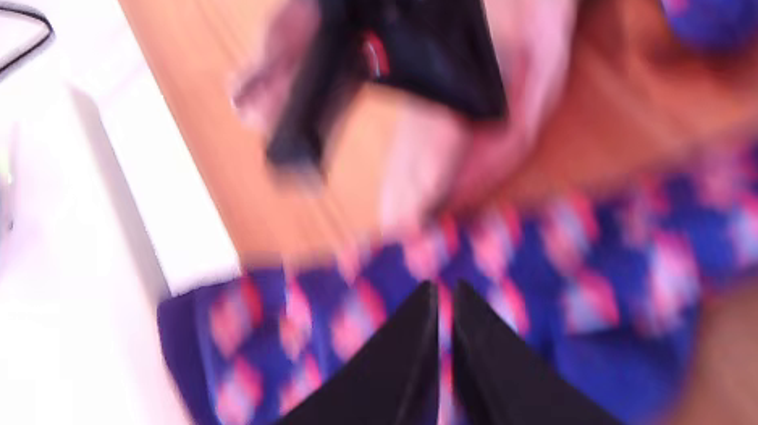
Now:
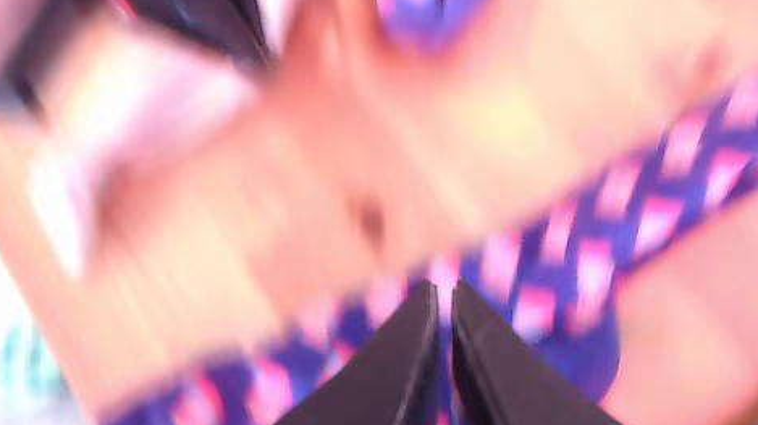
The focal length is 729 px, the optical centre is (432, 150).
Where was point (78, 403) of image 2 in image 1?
out of view
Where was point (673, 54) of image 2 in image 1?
out of view
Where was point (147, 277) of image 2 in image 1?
hidden
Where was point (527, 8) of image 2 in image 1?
out of view
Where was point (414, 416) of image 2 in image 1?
on the gripper
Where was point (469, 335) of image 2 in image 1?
on the gripper
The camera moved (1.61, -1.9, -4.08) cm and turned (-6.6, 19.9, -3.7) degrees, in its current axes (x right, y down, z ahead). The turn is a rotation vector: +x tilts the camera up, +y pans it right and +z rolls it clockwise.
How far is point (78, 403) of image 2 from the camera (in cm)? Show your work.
Same point in image 1: out of view, so can't triangulate
Estimated depth ≈ 30.6 cm
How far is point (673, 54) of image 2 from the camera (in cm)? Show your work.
Same point in image 1: out of view, so can't triangulate
Estimated depth ≈ 32.0 cm
